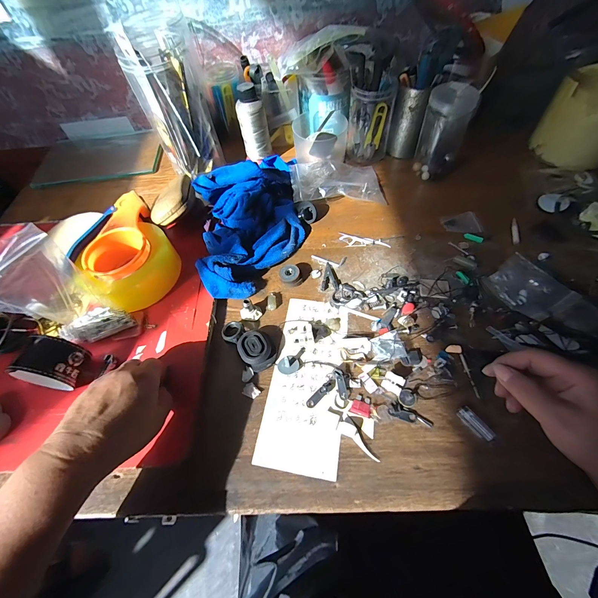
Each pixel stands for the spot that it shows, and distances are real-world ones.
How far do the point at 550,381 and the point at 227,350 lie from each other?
315mm

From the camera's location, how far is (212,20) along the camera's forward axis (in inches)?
19.75

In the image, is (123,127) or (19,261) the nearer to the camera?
(19,261)

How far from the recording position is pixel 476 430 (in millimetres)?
275

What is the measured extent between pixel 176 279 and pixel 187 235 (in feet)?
0.337

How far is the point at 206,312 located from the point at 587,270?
483 mm

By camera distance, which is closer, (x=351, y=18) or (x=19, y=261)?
(x=19, y=261)

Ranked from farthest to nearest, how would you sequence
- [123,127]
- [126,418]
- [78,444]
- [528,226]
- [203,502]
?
[123,127]
[528,226]
[203,502]
[126,418]
[78,444]

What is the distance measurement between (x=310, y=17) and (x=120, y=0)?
12.55 inches

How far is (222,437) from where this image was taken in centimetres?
29.1

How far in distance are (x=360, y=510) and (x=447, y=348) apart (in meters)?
0.187

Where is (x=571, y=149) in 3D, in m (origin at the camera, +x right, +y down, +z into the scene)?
(0.427, -0.235, 0.453)

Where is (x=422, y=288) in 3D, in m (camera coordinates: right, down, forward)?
(0.160, -0.013, 0.373)

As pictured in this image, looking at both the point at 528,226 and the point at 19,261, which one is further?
the point at 528,226

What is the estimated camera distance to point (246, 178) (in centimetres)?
42.8

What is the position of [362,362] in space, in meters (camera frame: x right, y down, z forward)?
(0.071, 0.071, 0.325)

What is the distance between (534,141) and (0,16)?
939 mm

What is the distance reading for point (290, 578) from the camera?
0.369m

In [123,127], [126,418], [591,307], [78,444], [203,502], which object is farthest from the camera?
[123,127]

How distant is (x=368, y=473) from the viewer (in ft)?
0.875

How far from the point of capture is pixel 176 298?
38.5 centimetres

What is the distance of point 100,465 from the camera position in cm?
20.9

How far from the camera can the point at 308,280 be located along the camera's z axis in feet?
1.321
